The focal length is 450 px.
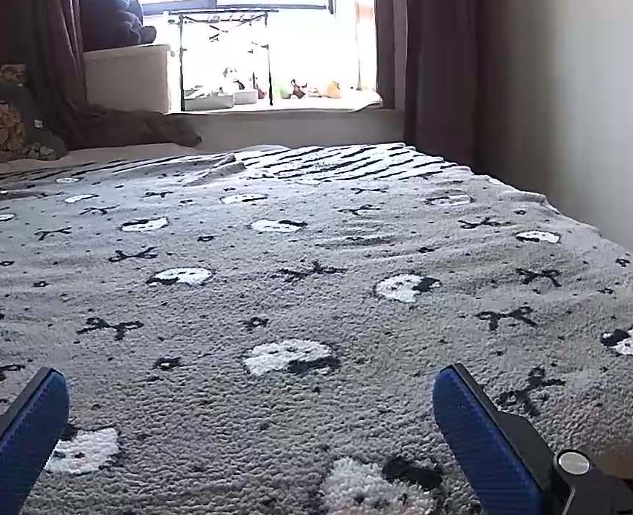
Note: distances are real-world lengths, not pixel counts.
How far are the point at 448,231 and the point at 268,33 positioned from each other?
1.57 m

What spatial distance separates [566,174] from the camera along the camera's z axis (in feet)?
5.32

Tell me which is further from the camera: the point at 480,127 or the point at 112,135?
the point at 480,127

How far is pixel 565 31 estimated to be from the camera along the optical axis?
56.99 inches

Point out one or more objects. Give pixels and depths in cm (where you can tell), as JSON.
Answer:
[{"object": "bed", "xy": [224, 300], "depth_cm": 56.4}, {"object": "window sill", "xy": [278, 107]}]

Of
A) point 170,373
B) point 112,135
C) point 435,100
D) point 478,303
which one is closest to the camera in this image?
point 170,373

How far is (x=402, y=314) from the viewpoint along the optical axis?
53.4cm

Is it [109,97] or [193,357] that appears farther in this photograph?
[109,97]

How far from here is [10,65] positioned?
1410mm

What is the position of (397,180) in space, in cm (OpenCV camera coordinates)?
(20.3, -18.8, 109.1)

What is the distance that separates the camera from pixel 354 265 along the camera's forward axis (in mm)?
660

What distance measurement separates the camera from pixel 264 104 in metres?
2.00

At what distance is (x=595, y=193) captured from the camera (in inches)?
58.30

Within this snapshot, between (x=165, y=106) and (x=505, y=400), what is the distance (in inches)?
71.24

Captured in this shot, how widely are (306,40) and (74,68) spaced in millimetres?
1427

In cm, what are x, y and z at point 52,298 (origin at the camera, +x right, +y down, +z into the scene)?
(-36.6, 6.1, 54.8)

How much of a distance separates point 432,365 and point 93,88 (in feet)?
5.82

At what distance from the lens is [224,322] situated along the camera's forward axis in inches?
20.34
